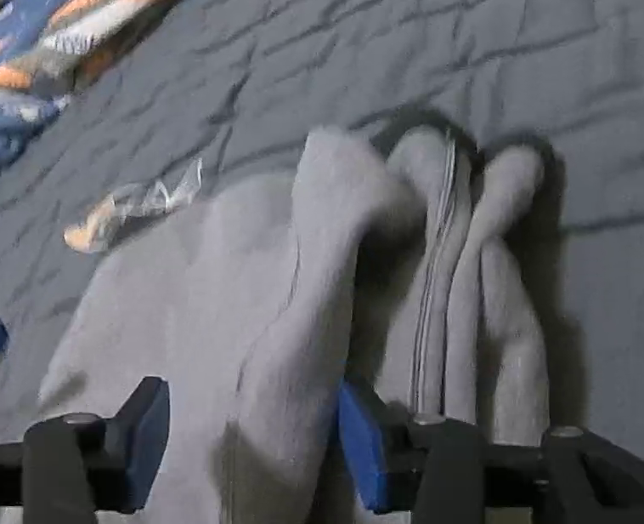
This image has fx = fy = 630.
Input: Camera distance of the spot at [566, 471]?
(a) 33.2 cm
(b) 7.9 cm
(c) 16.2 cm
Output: (b)
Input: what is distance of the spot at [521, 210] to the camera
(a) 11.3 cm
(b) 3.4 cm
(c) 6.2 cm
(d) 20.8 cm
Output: (d)
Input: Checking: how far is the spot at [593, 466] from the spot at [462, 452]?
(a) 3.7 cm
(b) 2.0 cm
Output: (b)
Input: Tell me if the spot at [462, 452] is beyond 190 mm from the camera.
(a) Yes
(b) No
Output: (b)
